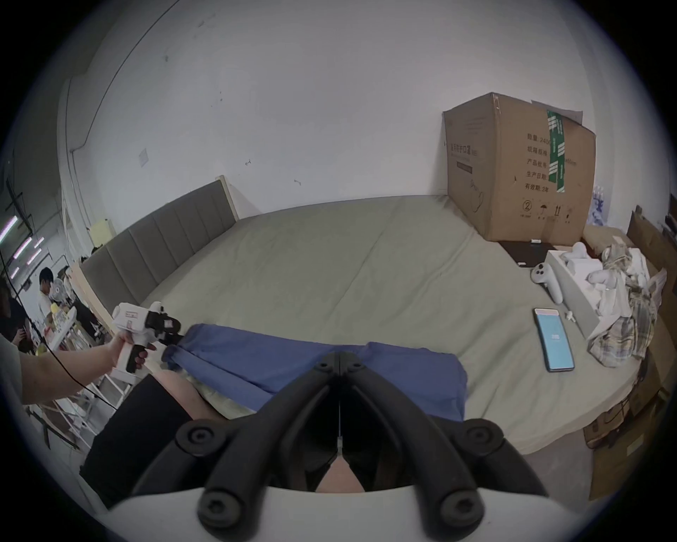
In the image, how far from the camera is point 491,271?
43.9cm

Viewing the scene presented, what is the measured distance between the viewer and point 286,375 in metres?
0.311

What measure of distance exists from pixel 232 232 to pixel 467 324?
1.281 metres

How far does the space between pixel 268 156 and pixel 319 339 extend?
122.2 cm

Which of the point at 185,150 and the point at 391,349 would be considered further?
the point at 185,150

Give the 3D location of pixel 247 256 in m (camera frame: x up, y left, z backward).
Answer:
(0.060, 0.377, -0.777)

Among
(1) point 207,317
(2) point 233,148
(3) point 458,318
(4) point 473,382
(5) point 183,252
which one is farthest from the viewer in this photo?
(2) point 233,148

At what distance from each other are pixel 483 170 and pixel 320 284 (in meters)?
0.669

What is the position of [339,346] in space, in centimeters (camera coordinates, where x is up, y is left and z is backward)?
(-13.7, -0.3, -34.9)

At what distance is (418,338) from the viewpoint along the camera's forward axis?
1.113ft

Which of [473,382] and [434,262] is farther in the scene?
[434,262]

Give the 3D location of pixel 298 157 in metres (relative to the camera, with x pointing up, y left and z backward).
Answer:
(0.703, 0.244, -1.099)

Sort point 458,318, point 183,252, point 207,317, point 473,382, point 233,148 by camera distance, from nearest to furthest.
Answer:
point 473,382
point 458,318
point 207,317
point 183,252
point 233,148

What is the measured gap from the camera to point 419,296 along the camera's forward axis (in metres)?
0.426

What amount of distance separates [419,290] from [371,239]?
299 millimetres

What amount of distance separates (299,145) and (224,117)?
0.634m

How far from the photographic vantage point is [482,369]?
253 millimetres

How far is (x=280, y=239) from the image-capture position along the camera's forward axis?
0.849 metres

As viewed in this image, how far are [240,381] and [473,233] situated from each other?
0.810 metres

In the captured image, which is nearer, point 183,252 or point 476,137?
point 476,137

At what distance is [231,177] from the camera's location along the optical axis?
4.081 feet

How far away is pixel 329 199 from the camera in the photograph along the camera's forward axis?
1224 millimetres

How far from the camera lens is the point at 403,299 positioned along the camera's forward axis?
42.9cm
